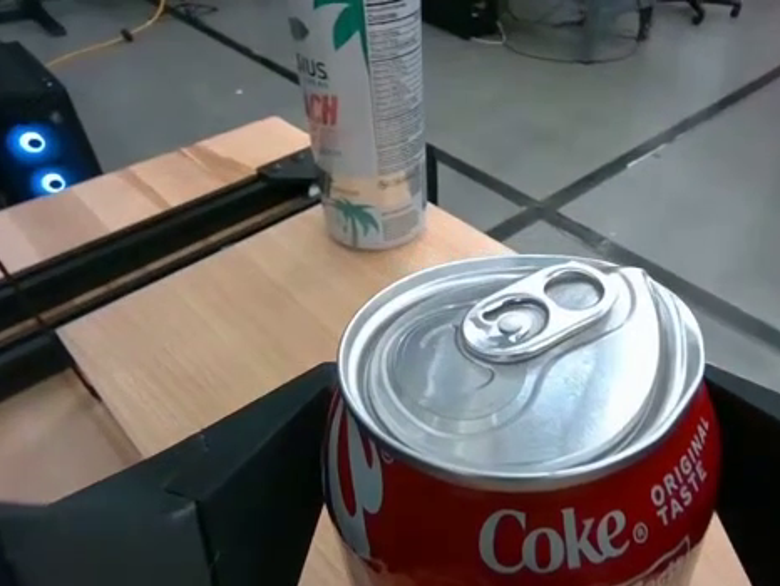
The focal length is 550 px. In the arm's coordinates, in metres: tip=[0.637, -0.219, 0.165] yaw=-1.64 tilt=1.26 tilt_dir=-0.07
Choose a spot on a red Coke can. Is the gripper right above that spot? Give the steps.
Red Coke can: at (518, 359)
Going straight down, the gripper lands at: (525, 390)
Offset right in the image ≈ -0.004 m
Offset up in the image ≈ -0.015 m (as if seen from straight overhead; perspective puts the point's pixel above the landing spot)
Image right, in the arm's axes = (cos(yaw), sin(yaw)) = (cos(-1.64), sin(-1.64)) = (-0.069, -0.998)
Image up, in the arm's axes = (-sin(yaw), cos(yaw)) = (0.998, -0.069)
Move = offset right × image right + offset up × image up = -0.004 × (-0.069, -0.998) + (-0.015) × (0.998, -0.069) = (-0.015, 0.005) m
New position = tip + move = (0.637, -0.219) + (-0.015, 0.005) = (0.622, -0.214) m
Distance to move = √((-0.015)² + 0.005²) = 0.016 m
Lined up (within 0.02 m)? 0.016 < 0.02, so yes
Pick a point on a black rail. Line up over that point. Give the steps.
Black rail: at (126, 251)
Going straight down, the gripper lands at: (525, 390)
Offset right in the image ≈ -0.227 m
Offset up in the image ≈ 0.206 m
Image right, in the arm's axes = (cos(yaw), sin(yaw)) = (cos(-1.64), sin(-1.64)) = (-0.069, -0.998)
Image up, in the arm's axes = (-sin(yaw), cos(yaw)) = (0.998, -0.069)
Move = offset right × image right + offset up × image up = -0.227 × (-0.069, -0.998) + 0.206 × (0.998, -0.069) = (0.221, 0.212) m
New position = tip + move = (0.637, -0.219) + (0.221, 0.212) = (0.858, -0.007) m
Distance to move = √(0.221² + 0.212²) = 0.306 m
Already lined up (within 0.02 m)? 0.306 ≥ 0.02, so no
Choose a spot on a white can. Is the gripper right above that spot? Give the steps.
White can: at (367, 118)
Going straight down, the gripper lands at: (525, 390)
Offset right in the image ≈ -0.057 m
Offset up in the image ≈ 0.163 m
Image right, in the arm's axes = (cos(yaw), sin(yaw)) = (cos(-1.64), sin(-1.64)) = (-0.069, -0.998)
Image up, in the arm's axes = (-sin(yaw), cos(yaw)) = (0.998, -0.069)
Move = offset right × image right + offset up × image up = -0.057 × (-0.069, -0.998) + 0.163 × (0.998, -0.069) = (0.167, 0.046) m
New position = tip + move = (0.637, -0.219) + (0.167, 0.046) = (0.804, -0.173) m
Distance to move = √(0.167² + 0.046²) = 0.173 m
Lined up (within 0.02 m)? 0.173 ≥ 0.02, so no
